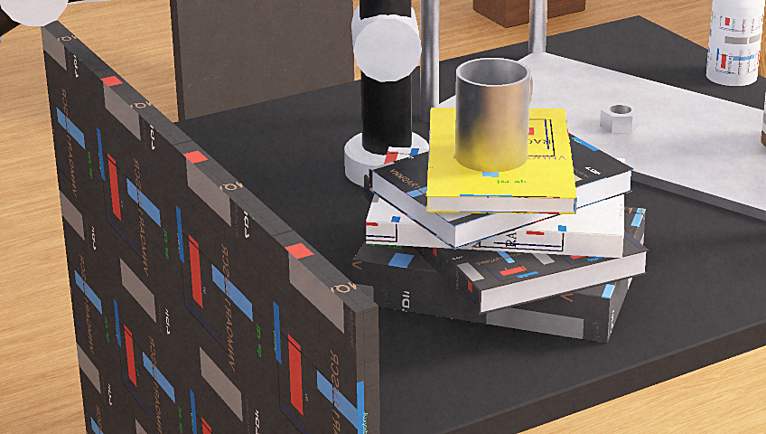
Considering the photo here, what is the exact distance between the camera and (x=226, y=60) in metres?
3.233

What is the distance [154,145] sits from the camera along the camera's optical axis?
1.556 m

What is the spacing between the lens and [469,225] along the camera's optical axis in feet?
4.706

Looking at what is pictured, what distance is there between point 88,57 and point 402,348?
19.16 inches

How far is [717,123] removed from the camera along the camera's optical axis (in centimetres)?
186.4

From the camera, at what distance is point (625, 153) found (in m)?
1.797

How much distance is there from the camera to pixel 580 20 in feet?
12.761

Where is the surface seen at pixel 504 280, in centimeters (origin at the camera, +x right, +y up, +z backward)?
(10.6, -5.5, -143.1)

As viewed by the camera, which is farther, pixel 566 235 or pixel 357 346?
pixel 566 235

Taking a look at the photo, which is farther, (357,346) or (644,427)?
(644,427)

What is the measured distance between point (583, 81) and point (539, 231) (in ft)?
1.798

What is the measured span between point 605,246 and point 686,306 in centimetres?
12.3

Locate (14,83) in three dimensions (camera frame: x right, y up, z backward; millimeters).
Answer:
(-802, 290, -3583)

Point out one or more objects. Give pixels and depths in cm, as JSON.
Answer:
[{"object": "mug", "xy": [492, 114], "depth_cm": 145.1}]

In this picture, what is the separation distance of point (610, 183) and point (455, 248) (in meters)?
0.174

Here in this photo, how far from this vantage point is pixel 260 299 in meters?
1.410

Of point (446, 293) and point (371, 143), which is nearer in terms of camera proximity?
point (446, 293)

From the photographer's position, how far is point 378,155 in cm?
174.2
